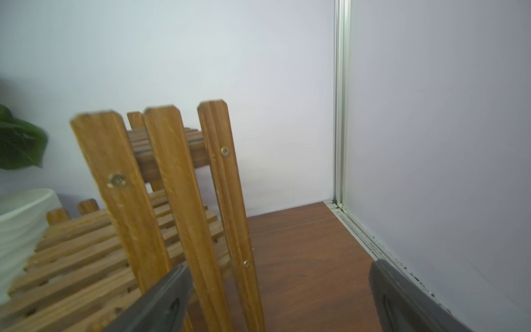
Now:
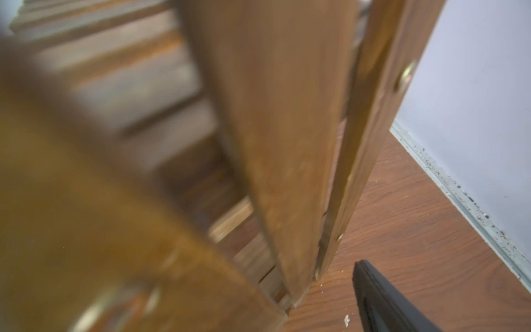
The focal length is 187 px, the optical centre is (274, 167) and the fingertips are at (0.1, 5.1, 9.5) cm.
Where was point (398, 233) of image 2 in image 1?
[339, 304]
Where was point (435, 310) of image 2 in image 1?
out of view
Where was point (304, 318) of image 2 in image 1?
out of view
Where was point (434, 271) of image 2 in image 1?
out of view
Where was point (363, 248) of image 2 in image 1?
[305, 319]
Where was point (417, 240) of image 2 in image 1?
[355, 310]
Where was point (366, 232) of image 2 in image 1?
[310, 303]
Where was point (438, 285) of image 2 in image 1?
out of view
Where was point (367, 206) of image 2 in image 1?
[313, 280]
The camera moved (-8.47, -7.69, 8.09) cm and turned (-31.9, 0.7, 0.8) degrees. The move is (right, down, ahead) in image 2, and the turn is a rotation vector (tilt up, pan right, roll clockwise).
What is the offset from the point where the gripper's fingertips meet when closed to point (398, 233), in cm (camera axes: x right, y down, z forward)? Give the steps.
In image 1: (339, 304)
Lens distortion: small
Without the rotation = (339, 304) rotated by (31.9, -0.7, -0.8) degrees = (325, 180)
Shift in x = 325 - 398 = -73 px
Pixels from centre = 325 - 274 = 51 px
Depth = (focal length × move right - pixels from centre × move ahead) / shift = (187 × (-8.47) - 51 × 8.09) / (-73) = (-1583.89 - 412.59) / (-73) = -1996.48 / (-73) = 27.3 cm
Right of the camera ≈ 18.2 cm
Down from the camera ≈ 9.0 cm
From the fingertips = (right, down, depth) - fingertips = (18.2, 9.0, 27.3) - (0.1, 5.1, 9.5) = (18.1, 3.9, 17.8) cm
Between the fingers? no
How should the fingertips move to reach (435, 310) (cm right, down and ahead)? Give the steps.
In image 1: out of view, so can't triangulate
Estimated depth ≈ 21.7 cm
Right of the camera ≈ 18.7 cm
Down from the camera ≈ 15.6 cm
From the fingertips = (right, down, depth) - fingertips = (18.7, 15.6, 21.7) - (0.1, 5.1, 9.5) = (18.6, 10.5, 12.2) cm
Between the fingers? no
